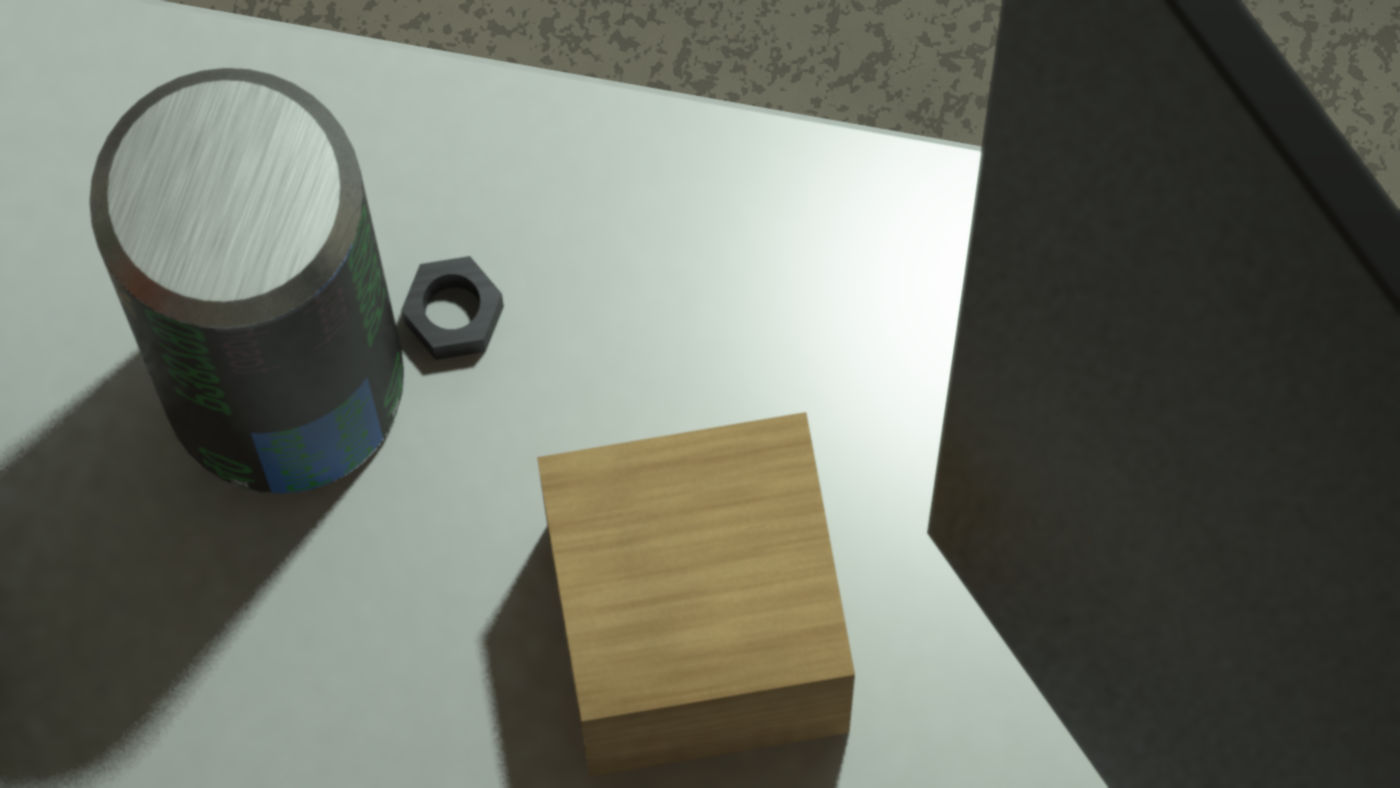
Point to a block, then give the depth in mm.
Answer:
(698, 593), 1035 mm

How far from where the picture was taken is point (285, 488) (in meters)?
1.091

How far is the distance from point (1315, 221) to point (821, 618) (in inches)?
16.54

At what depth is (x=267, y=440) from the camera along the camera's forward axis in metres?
1.053

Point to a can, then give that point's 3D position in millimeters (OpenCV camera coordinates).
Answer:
(251, 277), at (-86, -22, 973)

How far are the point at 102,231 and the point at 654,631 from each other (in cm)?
14.4

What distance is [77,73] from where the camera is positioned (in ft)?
3.696

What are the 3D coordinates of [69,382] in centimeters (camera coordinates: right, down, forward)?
(-13.8, -0.3, 110.7)

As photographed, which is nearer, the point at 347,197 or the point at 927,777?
the point at 347,197

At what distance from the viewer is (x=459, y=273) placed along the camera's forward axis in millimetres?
1102

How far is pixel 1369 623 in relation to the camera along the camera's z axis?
28.06 inches

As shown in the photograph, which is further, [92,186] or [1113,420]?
[92,186]

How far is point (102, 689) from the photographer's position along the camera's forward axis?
108.8 centimetres

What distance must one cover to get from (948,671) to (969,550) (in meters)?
0.143

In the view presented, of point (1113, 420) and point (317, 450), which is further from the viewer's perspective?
point (317, 450)

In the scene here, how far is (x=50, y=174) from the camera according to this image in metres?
1.120

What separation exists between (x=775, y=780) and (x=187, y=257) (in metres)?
0.191

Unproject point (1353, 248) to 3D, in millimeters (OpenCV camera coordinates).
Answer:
(79, -18, 615)

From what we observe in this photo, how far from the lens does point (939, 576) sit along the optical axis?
1.093 metres
